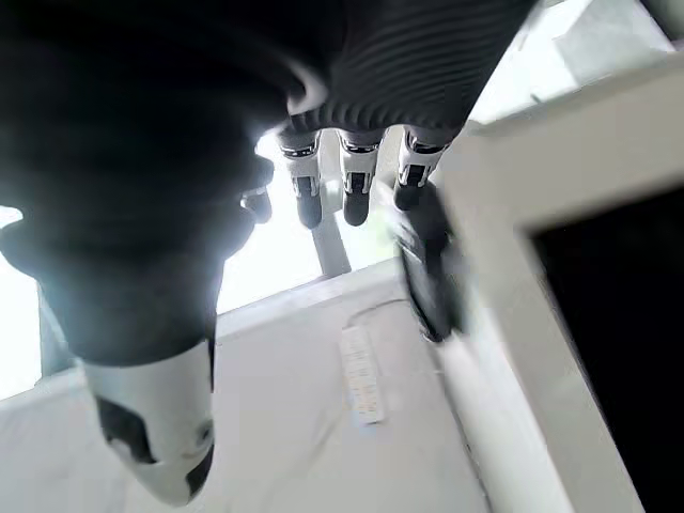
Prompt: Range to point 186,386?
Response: 73 mm.

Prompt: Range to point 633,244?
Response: 272 mm.

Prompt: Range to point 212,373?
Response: 82 mm.

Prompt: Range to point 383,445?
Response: 776 mm.

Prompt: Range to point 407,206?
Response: 182 mm.

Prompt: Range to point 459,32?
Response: 63 mm.

